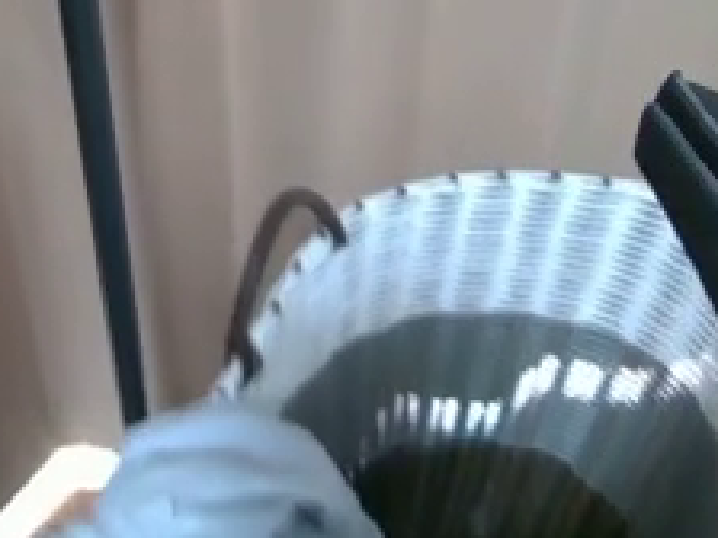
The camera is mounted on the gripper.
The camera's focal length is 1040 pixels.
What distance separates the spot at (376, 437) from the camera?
Somewhere near 938 millimetres.
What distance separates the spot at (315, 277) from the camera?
Somewhere near 732 millimetres.
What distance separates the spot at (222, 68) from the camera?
Somewhere near 803 millimetres.
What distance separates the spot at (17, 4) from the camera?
Somewhere near 679 millimetres.
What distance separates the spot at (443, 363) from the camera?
Somewhere near 923 millimetres.
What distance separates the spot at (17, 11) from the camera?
Somewhere near 683 millimetres.
